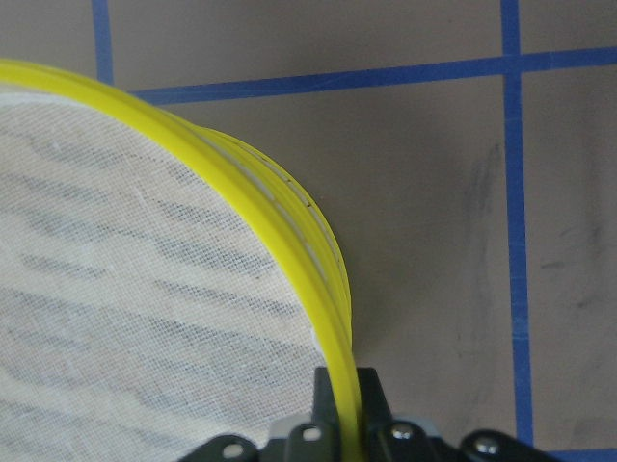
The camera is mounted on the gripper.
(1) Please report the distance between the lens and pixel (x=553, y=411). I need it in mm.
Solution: Estimated at 267 mm.
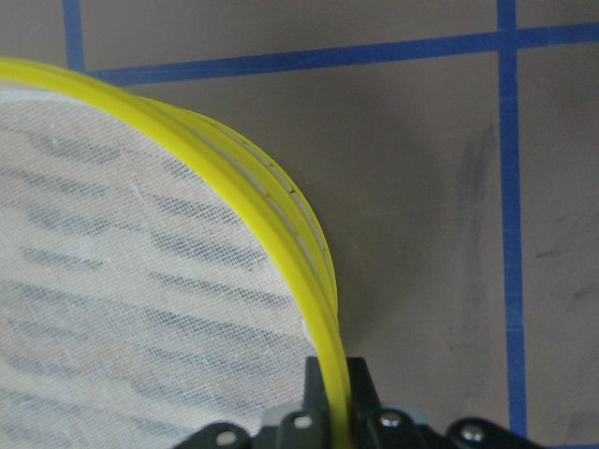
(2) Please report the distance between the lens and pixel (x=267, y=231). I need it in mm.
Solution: Estimated at 122 mm.
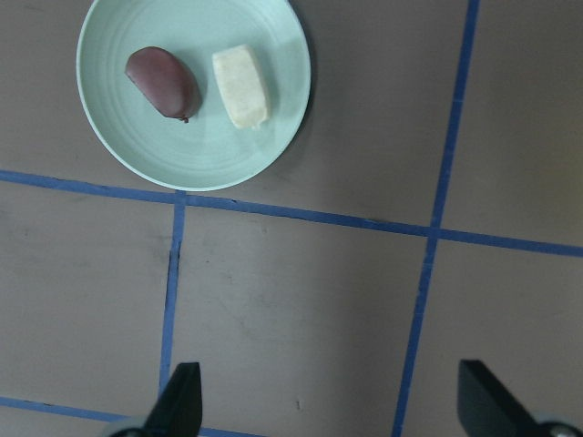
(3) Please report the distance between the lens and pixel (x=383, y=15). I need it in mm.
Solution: Estimated at 368 mm.
